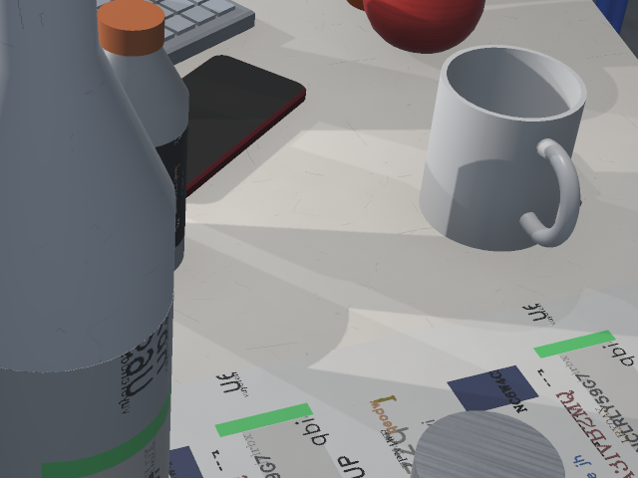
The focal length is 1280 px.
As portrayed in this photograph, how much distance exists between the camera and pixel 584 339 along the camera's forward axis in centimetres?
63.8

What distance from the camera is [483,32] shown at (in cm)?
88.6

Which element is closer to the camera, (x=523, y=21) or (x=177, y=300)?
(x=177, y=300)

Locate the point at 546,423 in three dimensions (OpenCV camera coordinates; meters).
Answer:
(0.105, 0.085, 0.588)

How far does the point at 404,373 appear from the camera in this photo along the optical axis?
607 millimetres

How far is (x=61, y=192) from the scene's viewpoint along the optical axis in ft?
1.146

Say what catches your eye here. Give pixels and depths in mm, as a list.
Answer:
- mug (501, 155): 652 mm

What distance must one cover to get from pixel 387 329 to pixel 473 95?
0.158 meters

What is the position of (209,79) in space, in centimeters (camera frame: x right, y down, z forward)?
(-6.7, -9.8, 78.7)

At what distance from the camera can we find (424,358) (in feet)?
2.023

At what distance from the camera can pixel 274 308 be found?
0.636 metres

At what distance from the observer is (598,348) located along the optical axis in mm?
634

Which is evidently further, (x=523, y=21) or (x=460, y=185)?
(x=523, y=21)

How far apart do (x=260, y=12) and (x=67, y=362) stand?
540 millimetres

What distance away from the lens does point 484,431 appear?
259 mm

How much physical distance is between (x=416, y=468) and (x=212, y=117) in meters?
0.524

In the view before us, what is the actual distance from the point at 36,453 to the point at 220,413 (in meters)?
0.185
